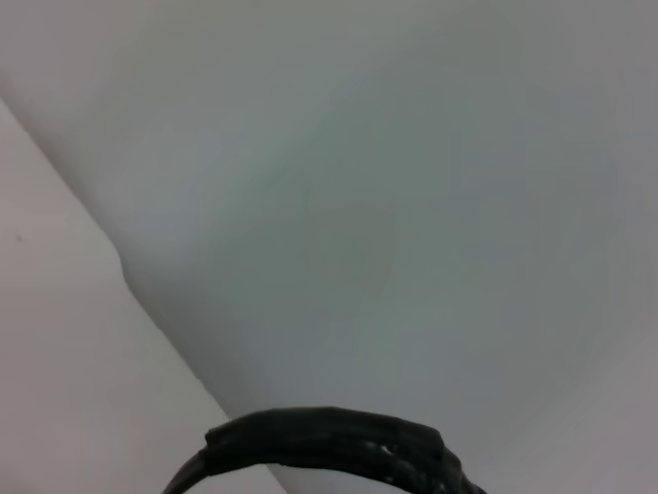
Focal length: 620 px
The spot at pixel 410,223 has a depth from the camera of 459 millimeters.
Seen from the camera, of the spot at pixel 235,288 and the spot at pixel 621,337 the further one is the spot at pixel 235,288.
Seen from the camera, the spot at pixel 66,320 lies at a depth of 423 millimeters.
The distance from the camera to the spot at pixel 120,393 is 410 millimeters.
Comparing the spot at pixel 175,66 with the spot at pixel 501,429, the object at greater depth is the spot at pixel 175,66.
